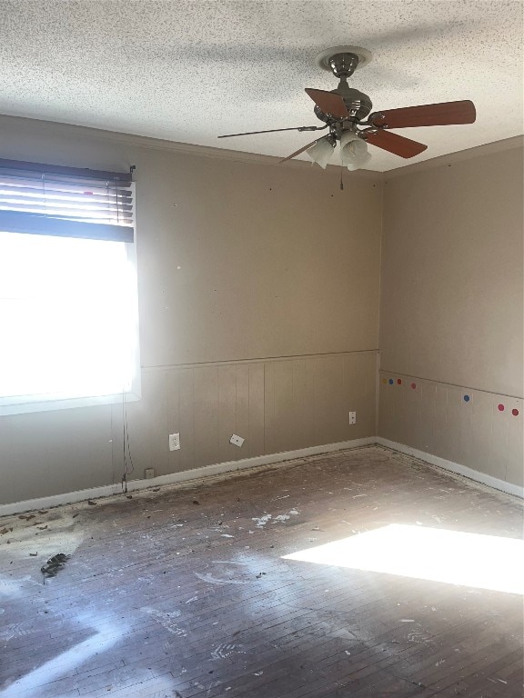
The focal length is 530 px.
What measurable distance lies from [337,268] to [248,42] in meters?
2.62

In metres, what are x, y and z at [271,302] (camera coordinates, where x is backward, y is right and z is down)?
(-4.42, 0.08, -0.39)

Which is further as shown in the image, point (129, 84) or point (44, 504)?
point (44, 504)

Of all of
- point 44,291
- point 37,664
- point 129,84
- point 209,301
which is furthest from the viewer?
point 209,301

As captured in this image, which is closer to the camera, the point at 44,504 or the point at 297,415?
the point at 44,504

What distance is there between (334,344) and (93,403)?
7.18ft

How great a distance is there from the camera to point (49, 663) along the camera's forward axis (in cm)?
211

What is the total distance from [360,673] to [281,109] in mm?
2950

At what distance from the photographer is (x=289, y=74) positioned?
8.73ft

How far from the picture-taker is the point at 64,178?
346 cm

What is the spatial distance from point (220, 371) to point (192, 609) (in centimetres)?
204

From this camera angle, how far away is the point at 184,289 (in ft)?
13.1

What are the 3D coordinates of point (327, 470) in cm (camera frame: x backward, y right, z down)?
(-435, 54, 100)

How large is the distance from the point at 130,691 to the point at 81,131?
10.6 feet

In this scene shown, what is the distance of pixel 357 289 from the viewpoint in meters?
4.88

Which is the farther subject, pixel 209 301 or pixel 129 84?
pixel 209 301

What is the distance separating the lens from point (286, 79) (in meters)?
2.71

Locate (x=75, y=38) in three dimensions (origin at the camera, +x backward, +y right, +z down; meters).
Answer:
(-2.26, -0.80, -1.34)

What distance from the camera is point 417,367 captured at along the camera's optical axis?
15.3ft

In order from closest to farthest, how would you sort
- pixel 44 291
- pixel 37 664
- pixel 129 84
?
pixel 37 664
pixel 129 84
pixel 44 291

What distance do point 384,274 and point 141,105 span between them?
271cm

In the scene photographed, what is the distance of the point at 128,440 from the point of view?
12.7 ft

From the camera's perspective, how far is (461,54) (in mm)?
2436
